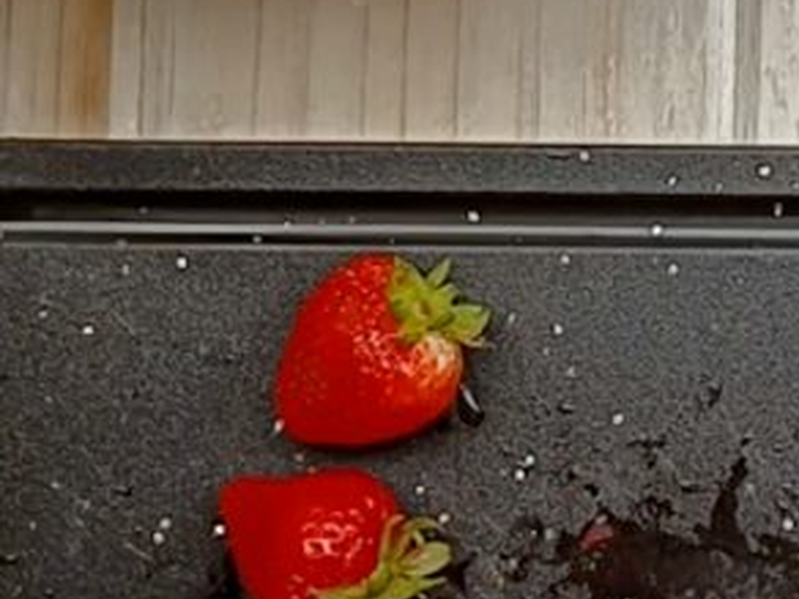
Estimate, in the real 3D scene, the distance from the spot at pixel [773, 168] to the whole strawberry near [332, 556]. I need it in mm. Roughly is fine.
123 mm
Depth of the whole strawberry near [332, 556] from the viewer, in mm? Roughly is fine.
932 mm
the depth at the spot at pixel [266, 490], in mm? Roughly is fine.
938 mm
